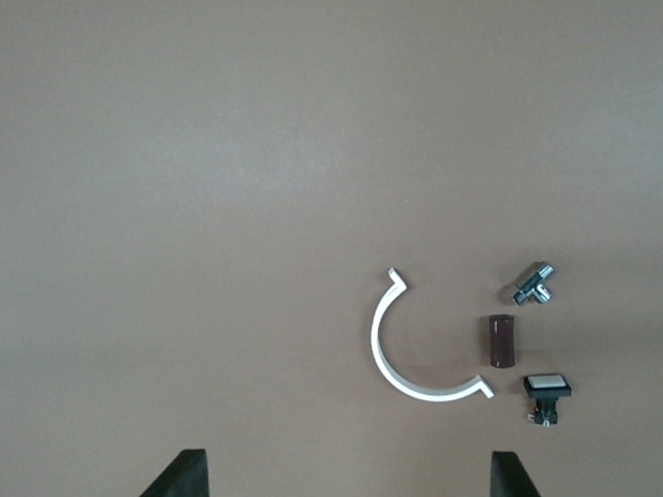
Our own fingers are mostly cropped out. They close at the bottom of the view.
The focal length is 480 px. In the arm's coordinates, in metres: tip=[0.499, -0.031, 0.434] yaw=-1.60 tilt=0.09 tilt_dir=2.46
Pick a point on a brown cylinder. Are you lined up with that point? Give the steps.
Brown cylinder: at (501, 322)
Going straight down, the gripper lands at: (391, 291)
Gap right in the picture ≈ 0.131 m
Gap up in the picture ≈ -0.038 m
Picture right, in the arm's axes = (cos(yaw), sin(yaw)) = (cos(-1.60), sin(-1.60)) = (-0.029, -1.000)
Picture up, in the arm's axes = (-sin(yaw), cos(yaw)) = (1.000, -0.029)
Move = gap right × picture right + gap up × picture up = 0.131 × (-0.029, -1.000) + (-0.038) × (1.000, -0.029) = (-0.042, -0.130) m
Goal = tip + move = (0.499, -0.031) + (-0.042, -0.130) = (0.457, -0.161) m
Length of the move = √((-0.042)² + (-0.130)²) = 0.137 m
Lined up (within 0.02 m)? 0.137 ≥ 0.02, so no
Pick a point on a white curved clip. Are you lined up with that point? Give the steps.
White curved clip: at (438, 395)
Going straight down, the gripper lands at: (391, 291)
Gap right in the picture ≈ 0.057 m
Gap up in the picture ≈ -0.132 m
Picture right, in the arm's axes = (cos(yaw), sin(yaw)) = (cos(-1.60), sin(-1.60)) = (-0.029, -1.000)
Picture up, in the arm's axes = (-sin(yaw), cos(yaw)) = (1.000, -0.029)
Move = gap right × picture right + gap up × picture up = 0.057 × (-0.029, -1.000) + (-0.132) × (1.000, -0.029) = (-0.134, -0.053) m
Goal = tip + move = (0.499, -0.031) + (-0.134, -0.053) = (0.365, -0.084) m
Length of the move = √((-0.134)² + (-0.053)²) = 0.144 m
Lined up (within 0.02 m)? 0.144 ≥ 0.02, so no
